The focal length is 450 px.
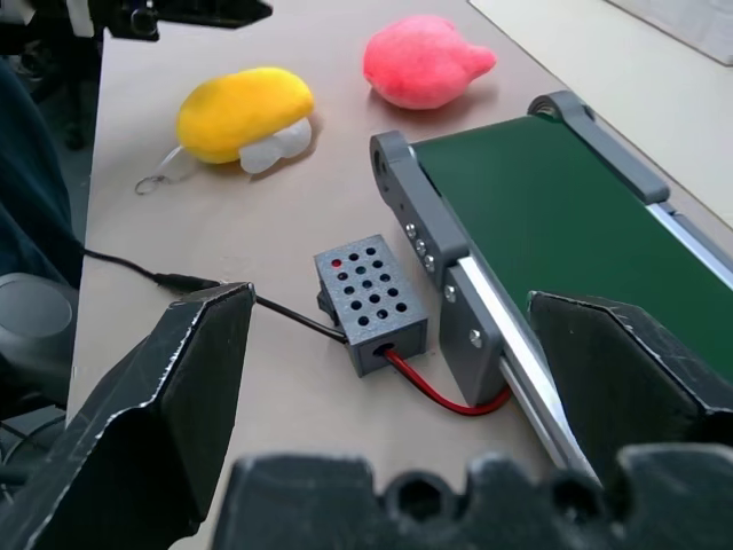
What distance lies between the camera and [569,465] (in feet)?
0.48

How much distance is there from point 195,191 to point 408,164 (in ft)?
0.60

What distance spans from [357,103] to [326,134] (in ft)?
0.16

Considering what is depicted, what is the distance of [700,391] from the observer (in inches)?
2.32

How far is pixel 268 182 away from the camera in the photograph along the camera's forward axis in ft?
1.10

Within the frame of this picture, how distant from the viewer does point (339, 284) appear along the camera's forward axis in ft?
0.75

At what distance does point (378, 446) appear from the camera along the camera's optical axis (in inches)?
8.41

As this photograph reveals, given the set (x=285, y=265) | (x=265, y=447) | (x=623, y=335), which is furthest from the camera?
(x=285, y=265)

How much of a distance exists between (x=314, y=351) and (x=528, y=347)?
12.2cm

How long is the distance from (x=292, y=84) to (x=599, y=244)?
0.24 meters

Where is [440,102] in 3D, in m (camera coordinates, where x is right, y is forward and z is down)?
(0.062, 0.349, -0.133)

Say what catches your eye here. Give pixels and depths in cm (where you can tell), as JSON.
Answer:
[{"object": "black cable", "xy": [205, 285]}, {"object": "toy", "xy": [242, 112], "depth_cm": 31.5}]

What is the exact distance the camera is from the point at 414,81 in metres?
0.34

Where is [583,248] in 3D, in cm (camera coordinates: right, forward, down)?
(9.9, 19.9, -1.2)

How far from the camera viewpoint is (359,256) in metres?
0.24

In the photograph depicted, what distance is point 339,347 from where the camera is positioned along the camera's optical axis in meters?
0.25

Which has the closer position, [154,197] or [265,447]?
[265,447]

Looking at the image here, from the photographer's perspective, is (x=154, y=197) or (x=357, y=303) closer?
(x=357, y=303)
